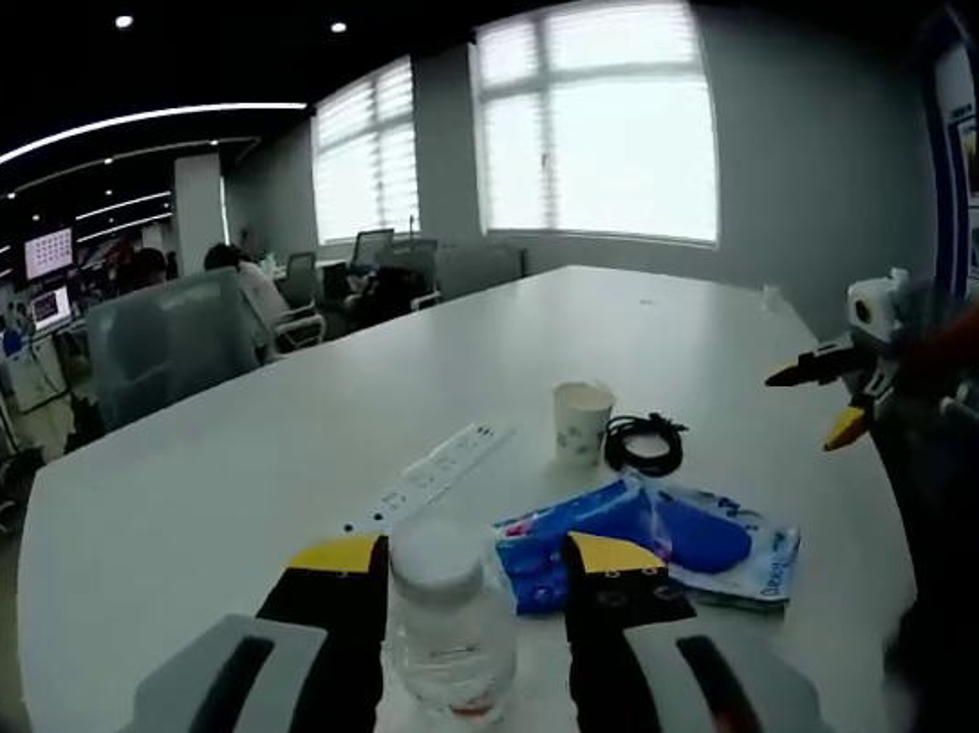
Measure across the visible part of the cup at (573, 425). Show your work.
Physical size ≈ 5.7 cm
Edge pixels: (555, 425), (606, 425)
Apparent size = 606 − 555 = 51 px
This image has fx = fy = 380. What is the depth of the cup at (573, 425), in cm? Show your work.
Distance = focal length × physical size ÷ apparent size = 380 × 5.7 ÷ 51 = 42.5 cm
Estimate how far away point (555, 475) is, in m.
0.416
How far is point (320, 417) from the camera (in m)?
0.569
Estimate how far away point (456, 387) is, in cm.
63.2
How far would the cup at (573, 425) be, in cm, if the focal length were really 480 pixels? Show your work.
Distance = focal length × physical size ÷ apparent size = 480 × 5.7 ÷ 51 = 53.6 cm
